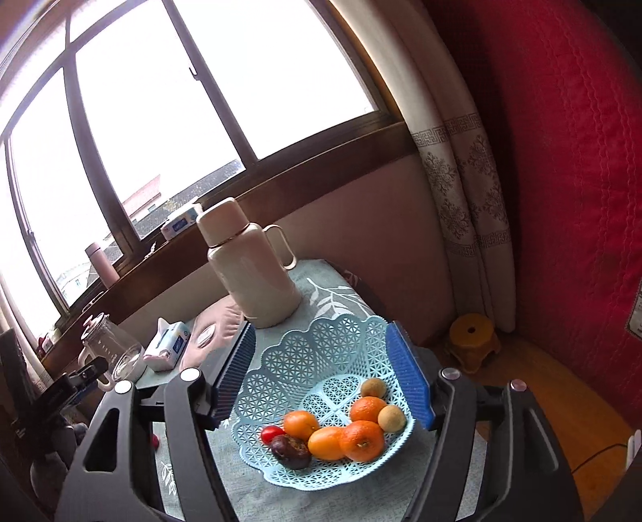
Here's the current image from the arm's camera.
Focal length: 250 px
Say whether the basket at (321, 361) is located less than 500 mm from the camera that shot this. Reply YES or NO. YES.
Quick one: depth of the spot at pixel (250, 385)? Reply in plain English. 275 mm.
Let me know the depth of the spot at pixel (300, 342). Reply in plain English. Around 318 mm.
